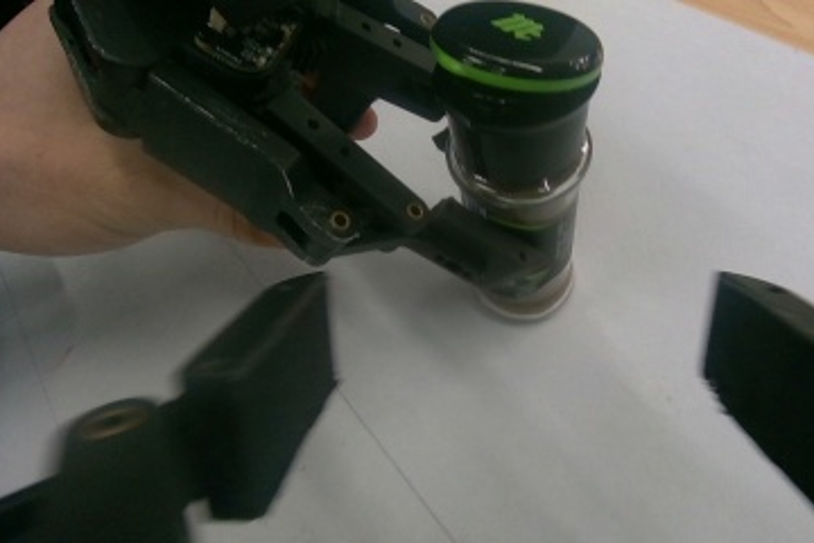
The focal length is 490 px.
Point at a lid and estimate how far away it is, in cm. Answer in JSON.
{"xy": [512, 46], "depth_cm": 10.6}
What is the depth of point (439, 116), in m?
0.169
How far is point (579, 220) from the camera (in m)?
0.222
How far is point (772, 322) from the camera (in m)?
0.079
